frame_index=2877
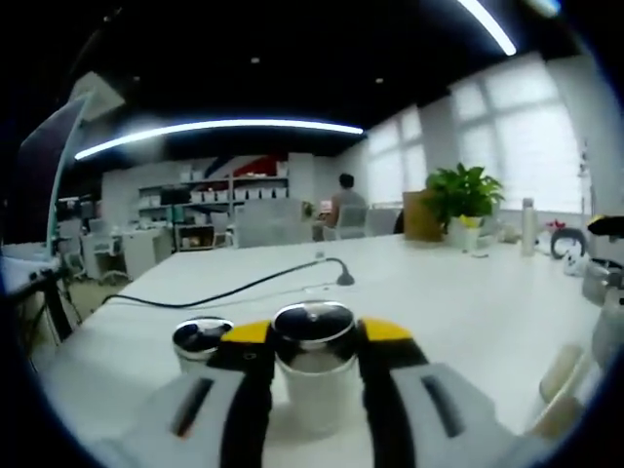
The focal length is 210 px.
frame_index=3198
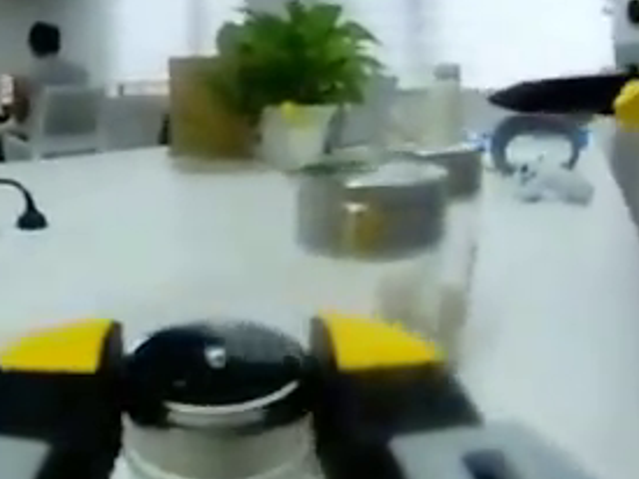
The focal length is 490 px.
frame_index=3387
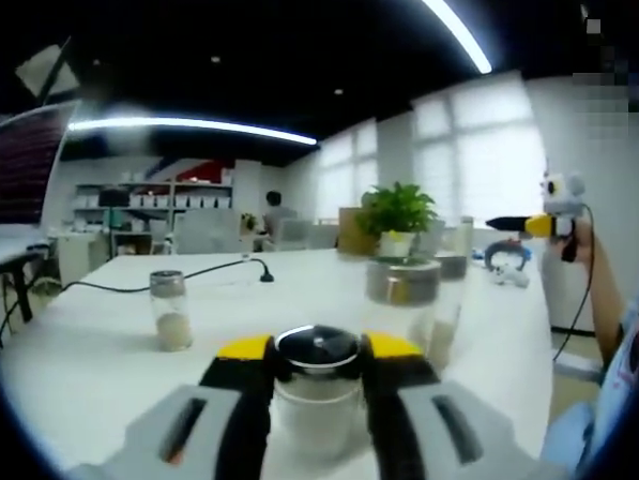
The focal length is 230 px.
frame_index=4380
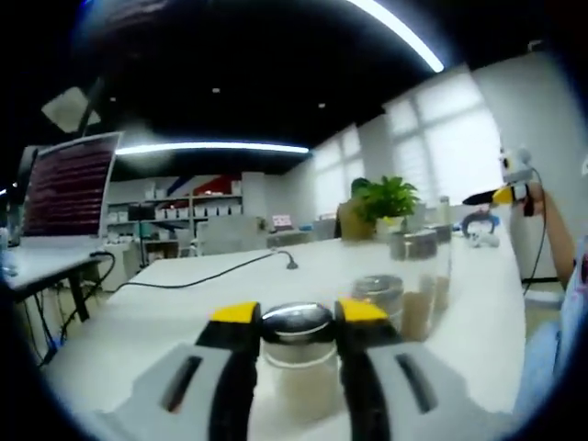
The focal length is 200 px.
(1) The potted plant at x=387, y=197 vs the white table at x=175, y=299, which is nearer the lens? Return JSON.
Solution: {"answer": "white table"}
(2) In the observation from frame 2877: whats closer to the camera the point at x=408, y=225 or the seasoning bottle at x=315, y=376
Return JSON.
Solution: {"answer": "seasoning bottle at x=315, y=376"}
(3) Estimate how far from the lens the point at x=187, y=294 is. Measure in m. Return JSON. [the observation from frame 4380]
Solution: {"answer_m": 0.37}
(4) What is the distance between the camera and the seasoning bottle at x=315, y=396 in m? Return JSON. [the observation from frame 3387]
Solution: {"answer_m": 0.09}
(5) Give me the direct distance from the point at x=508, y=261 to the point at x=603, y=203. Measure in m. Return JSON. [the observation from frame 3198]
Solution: {"answer_m": 0.30}
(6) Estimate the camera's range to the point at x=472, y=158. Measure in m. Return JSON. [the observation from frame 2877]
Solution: {"answer_m": 1.89}
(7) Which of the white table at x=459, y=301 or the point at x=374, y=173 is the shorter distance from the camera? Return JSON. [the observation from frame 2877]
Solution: {"answer": "white table at x=459, y=301"}
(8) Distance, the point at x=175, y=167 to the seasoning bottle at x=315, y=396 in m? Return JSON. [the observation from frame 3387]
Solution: {"answer_m": 5.55}
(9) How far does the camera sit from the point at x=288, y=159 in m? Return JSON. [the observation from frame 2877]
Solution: {"answer_m": 5.09}
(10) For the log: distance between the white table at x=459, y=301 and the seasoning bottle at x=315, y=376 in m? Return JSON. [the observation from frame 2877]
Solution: {"answer_m": 0.32}
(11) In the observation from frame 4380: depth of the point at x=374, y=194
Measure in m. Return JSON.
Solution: {"answer_m": 0.99}
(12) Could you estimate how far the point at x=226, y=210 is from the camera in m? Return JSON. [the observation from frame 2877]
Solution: {"answer_m": 4.65}
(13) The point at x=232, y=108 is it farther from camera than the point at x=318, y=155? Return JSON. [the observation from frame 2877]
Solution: {"answer": false}
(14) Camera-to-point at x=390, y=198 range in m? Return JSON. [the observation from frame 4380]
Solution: {"answer_m": 0.95}
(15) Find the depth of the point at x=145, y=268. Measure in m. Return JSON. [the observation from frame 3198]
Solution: {"answer_m": 0.42}
